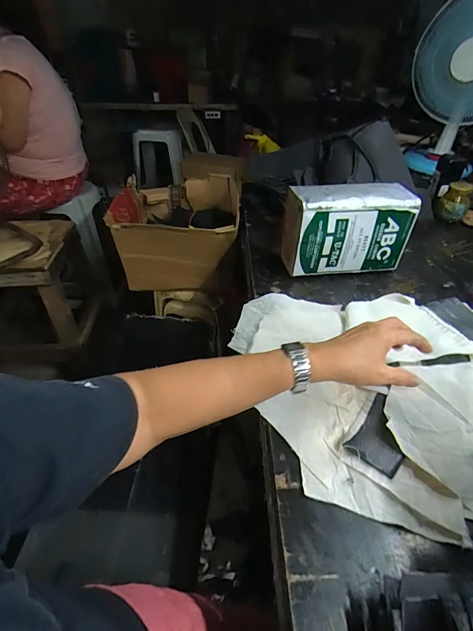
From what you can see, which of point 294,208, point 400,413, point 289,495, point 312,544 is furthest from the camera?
point 294,208

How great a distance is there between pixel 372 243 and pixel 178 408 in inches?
19.70

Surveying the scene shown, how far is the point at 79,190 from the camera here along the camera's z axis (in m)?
1.56

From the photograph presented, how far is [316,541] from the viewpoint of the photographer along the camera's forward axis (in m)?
0.34

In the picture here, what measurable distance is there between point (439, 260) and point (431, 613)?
2.214 feet

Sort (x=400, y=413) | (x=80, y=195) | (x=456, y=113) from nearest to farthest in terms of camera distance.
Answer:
(x=400, y=413), (x=456, y=113), (x=80, y=195)

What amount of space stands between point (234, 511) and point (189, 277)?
70.7 centimetres

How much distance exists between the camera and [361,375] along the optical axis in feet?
1.22

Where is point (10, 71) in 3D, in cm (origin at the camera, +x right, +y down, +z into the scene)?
(-84.1, -90.7, 125.5)

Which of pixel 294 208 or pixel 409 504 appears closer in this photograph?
pixel 409 504

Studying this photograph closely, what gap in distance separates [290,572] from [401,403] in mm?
232

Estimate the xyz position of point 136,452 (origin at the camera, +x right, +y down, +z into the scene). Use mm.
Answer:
(-100, 137, 339)

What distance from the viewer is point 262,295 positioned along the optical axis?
63.3 centimetres

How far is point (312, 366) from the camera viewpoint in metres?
0.37

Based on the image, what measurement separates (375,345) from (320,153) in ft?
2.26

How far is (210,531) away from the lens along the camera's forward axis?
3.246 ft

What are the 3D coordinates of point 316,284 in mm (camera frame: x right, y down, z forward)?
(162, -62, 679)

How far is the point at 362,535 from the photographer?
352 millimetres

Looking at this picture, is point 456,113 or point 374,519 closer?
point 374,519

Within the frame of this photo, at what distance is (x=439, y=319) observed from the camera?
1.788ft

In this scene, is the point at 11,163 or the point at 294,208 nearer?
the point at 294,208

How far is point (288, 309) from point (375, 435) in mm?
248

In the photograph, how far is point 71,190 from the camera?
152.6 centimetres
